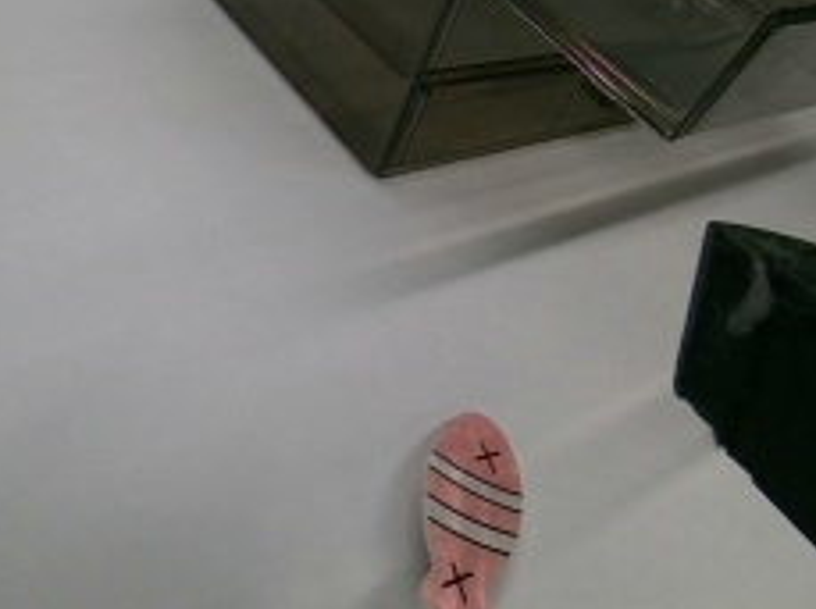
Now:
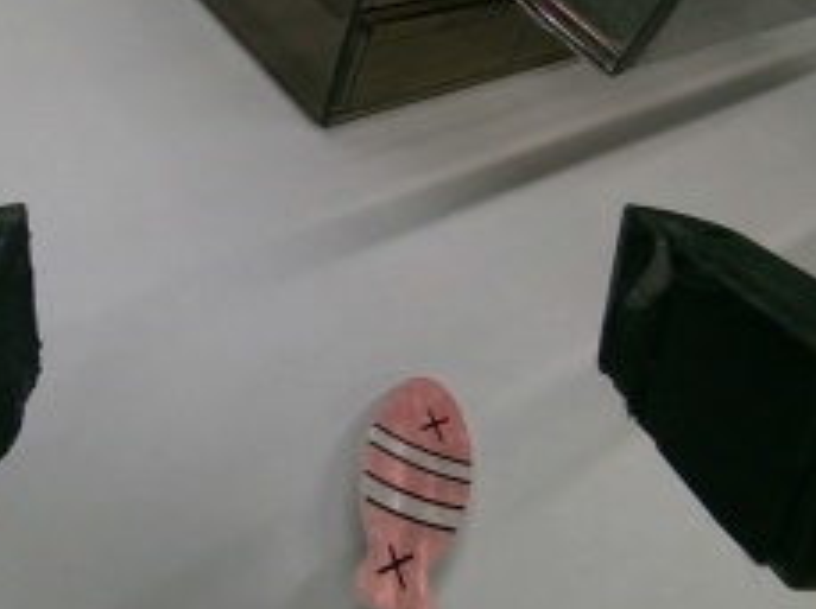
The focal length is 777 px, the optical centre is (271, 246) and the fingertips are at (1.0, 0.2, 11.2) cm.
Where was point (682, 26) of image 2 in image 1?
[729, 99]
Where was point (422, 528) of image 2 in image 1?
[479, 550]
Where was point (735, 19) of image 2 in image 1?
[759, 102]
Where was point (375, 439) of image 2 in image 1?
[434, 465]
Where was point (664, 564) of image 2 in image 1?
[704, 602]
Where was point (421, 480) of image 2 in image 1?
[477, 506]
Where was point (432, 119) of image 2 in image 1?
[479, 176]
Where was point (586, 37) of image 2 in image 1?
[645, 105]
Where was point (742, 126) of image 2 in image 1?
[765, 198]
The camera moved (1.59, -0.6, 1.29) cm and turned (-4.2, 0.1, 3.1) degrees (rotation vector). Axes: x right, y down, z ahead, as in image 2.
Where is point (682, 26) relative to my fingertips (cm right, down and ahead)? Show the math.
In image 1: (729, 99)
Lens distortion: small
Corrected for the turn = (729, 99) rotated by (4.2, -0.1, -3.1) degrees = (725, 14)
Parallax in x = 725 - 682 = 43 px
Pixels from centre = 725 - 271 = 454 px
Depth = (focal length * move right - pixels from centre * move ahead) / parallax = (777 * 1.59 - 454 * 1.29) / 43 = (1235.43 - 585.66) / 43 = 649.77 / 43 = 15.1 cm
Right of the camera = (x - centre x) * depth / focal length = (682 - 271) * 15.1 / 777 = 8.0 cm
Down from the camera = (y - centre y) * depth / focal length = (26 - 246) * 15.1 / 777 = -4.3 cm
From the fingertips = (right, down, depth) - fingertips = (8.0, -4.3, 15.1) - (1.0, 0.2, 11.2) = (7.0, -4.5, 3.9) cm
Is that point where the fingertips would close? no
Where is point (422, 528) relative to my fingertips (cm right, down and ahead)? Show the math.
In image 1: (479, 550)
Lens distortion: small
Corrected for the turn = (479, 550) rotated by (4.2, -0.1, -3.1) degrees = (487, 475)
Parallax in x = 487 - 422 = 65 px
Pixels from centre = 487 - 271 = 216 px
Depth = (focal length * move right - pixels from centre * move ahead) / parallax = (777 * 1.59 - 216 * 1.29) / 65 = (1235.43 - 278.64) / 65 = 956.79 / 65 = 14.7 cm
Right of the camera = (x - centre x) * depth / focal length = (422 - 271) * 14.7 / 777 = 2.9 cm
Down from the camera = (y - centre y) * depth / focal length = (528 - 246) * 14.7 / 777 = 5.3 cm
From the fingertips = (right, down, depth) - fingertips = (2.9, 5.3, 14.7) - (1.0, 0.2, 11.2) = (1.9, 5.1, 3.5) cm
Is that point where the fingertips would close? no
